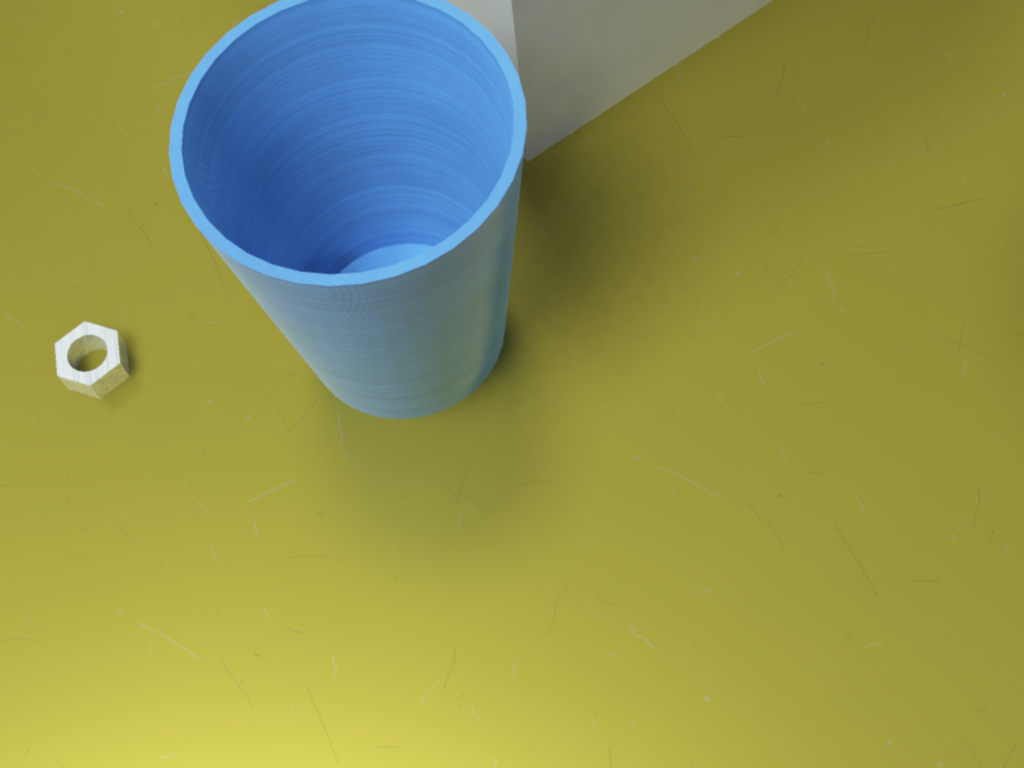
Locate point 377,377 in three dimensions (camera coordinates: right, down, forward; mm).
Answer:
(-37, -2, 411)

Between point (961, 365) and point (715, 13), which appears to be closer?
point (961, 365)

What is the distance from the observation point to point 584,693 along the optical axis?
1.349ft

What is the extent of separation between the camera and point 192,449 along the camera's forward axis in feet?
1.475

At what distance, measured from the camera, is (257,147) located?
404 millimetres

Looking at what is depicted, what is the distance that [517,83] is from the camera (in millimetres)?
365

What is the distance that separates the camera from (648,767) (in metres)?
0.402

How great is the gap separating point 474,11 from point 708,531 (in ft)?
0.549

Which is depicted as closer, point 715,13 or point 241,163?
point 241,163

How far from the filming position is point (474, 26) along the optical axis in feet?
1.224

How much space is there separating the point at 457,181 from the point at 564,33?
0.181 ft

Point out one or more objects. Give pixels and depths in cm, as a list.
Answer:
- nut (82,346): 46.1 cm

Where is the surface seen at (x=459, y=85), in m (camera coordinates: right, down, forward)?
(-0.014, -0.079, 0.395)

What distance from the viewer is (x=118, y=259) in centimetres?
47.9

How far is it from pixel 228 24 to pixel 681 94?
158 mm

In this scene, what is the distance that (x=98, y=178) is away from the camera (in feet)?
1.617

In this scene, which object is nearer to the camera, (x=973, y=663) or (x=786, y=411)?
(x=973, y=663)

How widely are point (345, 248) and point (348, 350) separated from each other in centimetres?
7.9
